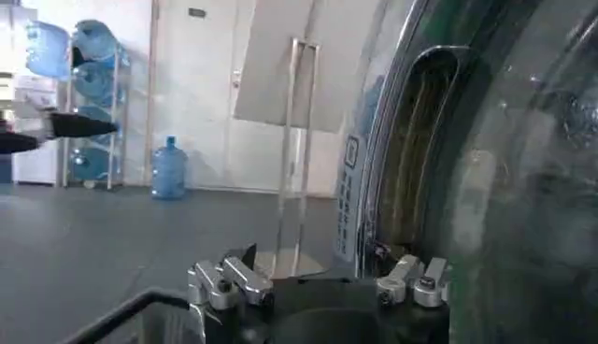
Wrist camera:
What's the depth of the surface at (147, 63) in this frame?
90.9 in, roughly.

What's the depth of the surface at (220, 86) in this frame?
95.4 in, roughly.

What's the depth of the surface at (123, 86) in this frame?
87.5 in, roughly.

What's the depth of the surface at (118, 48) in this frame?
84.9 in, roughly.

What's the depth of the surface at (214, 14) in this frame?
93.1 in, roughly.

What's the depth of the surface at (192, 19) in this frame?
92.1 in, roughly.

